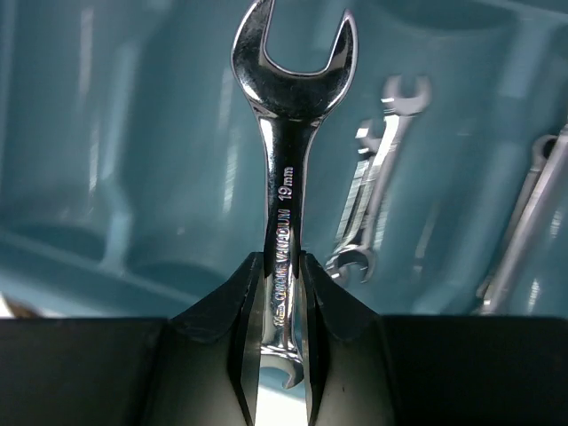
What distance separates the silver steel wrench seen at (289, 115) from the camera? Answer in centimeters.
11.4 cm, roughly.
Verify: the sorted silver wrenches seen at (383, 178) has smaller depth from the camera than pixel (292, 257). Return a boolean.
False
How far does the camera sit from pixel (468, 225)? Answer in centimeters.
About 27.4 cm.
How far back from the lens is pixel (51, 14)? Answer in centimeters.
Estimated at 27.3 cm.
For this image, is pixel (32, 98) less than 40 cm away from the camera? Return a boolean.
True
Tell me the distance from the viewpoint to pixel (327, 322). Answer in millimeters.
Looks like 73 mm.
